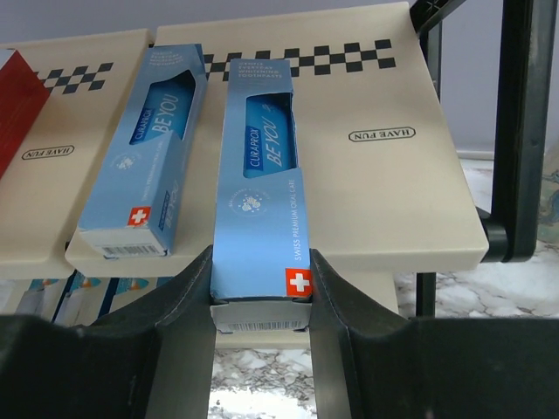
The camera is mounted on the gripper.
1. how much further is point 247,399 than point 508,165 from the cam
[a] 34.5 cm
[b] 17.9 cm
[b] 17.9 cm
2. depth from camera for point 384,255
[a] 24.3 cm
[b] 17.3 cm
[c] 34.1 cm
[b] 17.3 cm
3. Tell me how far it is between point 100,178 and point 508,165.
[a] 13.4 cm
[b] 21.1 cm
[c] 33.2 cm
[b] 21.1 cm
4. Distance, point 247,399 to point 300,127?
[a] 28.2 cm
[b] 17.2 cm
[a] 28.2 cm
5. how much further is point 300,127 than point 100,178 from the cam
[a] 5.5 cm
[b] 11.8 cm
[c] 25.4 cm
[a] 5.5 cm
